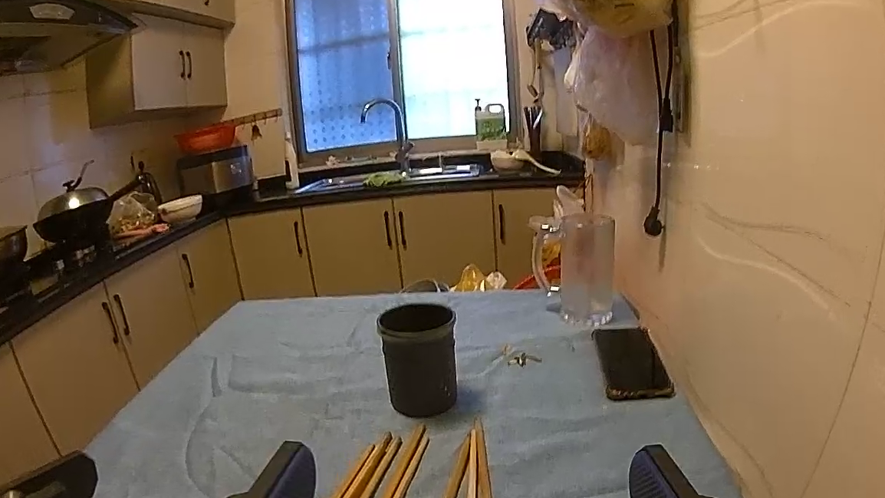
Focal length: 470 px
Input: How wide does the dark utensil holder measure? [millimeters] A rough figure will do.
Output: 71 mm
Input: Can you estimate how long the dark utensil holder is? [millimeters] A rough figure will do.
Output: 124 mm
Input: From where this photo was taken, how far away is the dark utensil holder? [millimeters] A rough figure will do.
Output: 457 mm
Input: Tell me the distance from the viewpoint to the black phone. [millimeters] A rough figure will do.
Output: 533 mm
